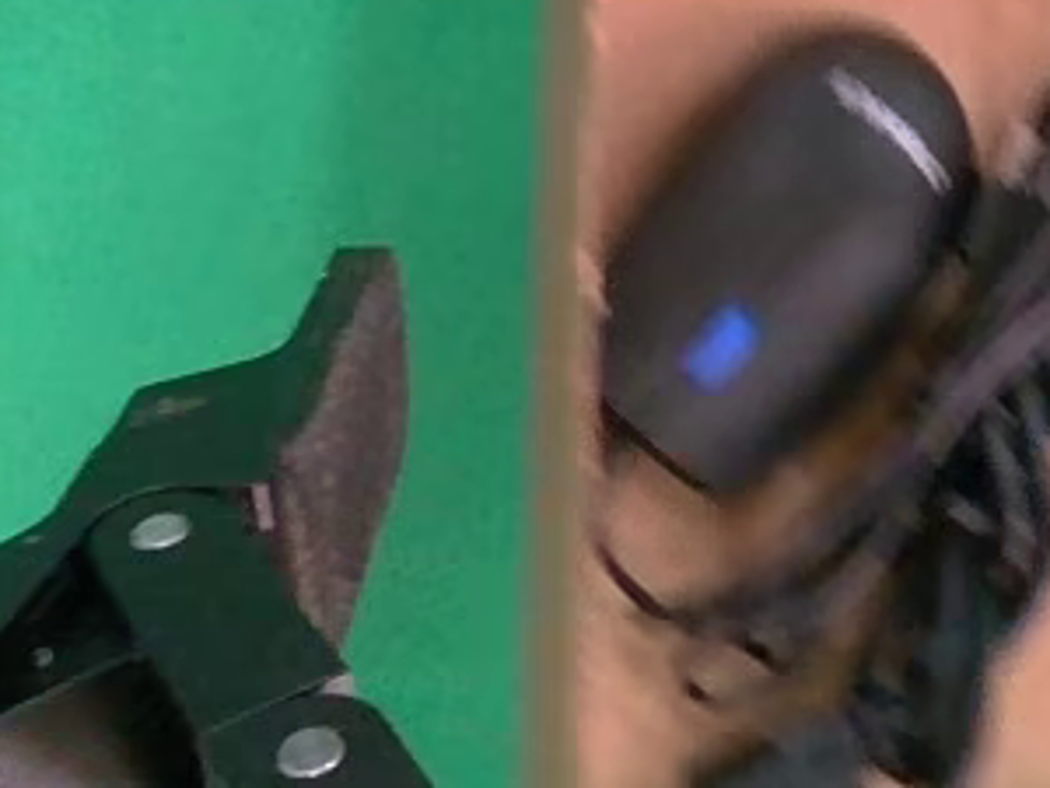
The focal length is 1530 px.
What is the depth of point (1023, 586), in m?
0.313
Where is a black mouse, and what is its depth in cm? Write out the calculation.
Pixel: (785, 253)
Opposite edges: (647, 450), (911, 45)
Span in the image = √((911 − 647)² + (450 − 45)²) = 483 px
Physical span ≈ 10.0 cm
Depth = focal length × physical span ÷ span in the image = 1530 × 10.0 ÷ 483 = 31.7 cm
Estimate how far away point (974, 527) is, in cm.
31.3
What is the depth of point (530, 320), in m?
0.315
